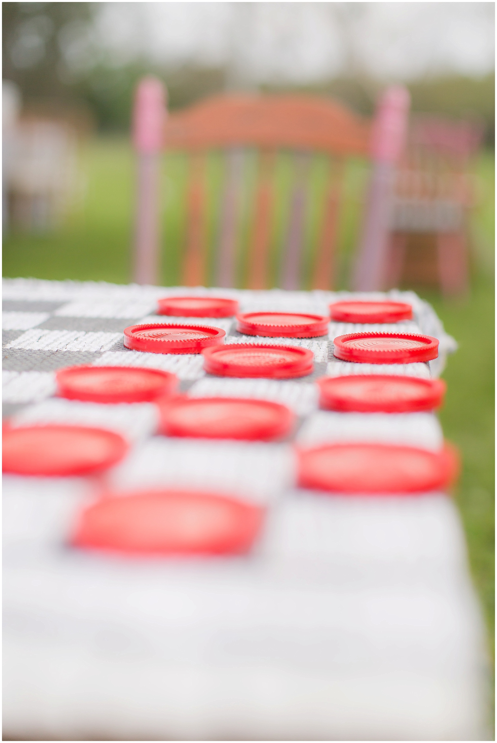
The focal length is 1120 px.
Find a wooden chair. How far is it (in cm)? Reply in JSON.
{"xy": [234, 142], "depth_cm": 179.8}
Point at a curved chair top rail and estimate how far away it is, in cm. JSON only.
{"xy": [268, 125], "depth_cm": 177.8}
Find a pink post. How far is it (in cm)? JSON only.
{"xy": [148, 175], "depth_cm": 179.9}
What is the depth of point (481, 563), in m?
1.824
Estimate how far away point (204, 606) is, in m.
0.758
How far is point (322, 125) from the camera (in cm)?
175.0
